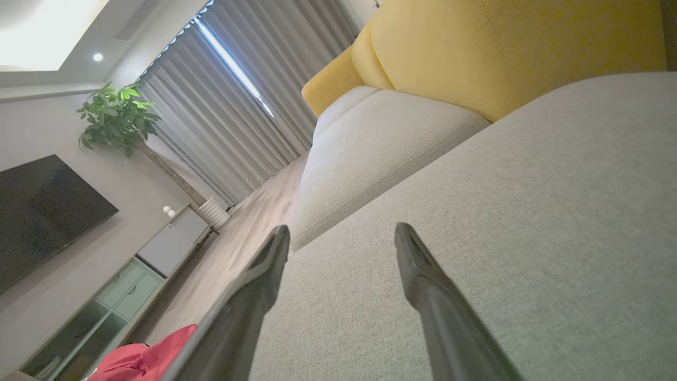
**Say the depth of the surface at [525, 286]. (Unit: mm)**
180mm or so.

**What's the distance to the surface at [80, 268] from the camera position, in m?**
Its depth is about 1.997m.

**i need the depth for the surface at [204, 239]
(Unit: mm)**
3233mm or so.

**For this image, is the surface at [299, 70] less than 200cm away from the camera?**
nope

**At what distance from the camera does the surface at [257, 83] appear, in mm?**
Roughly 3319mm from the viewpoint.

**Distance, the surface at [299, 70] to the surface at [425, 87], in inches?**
Estimated: 112.6in.

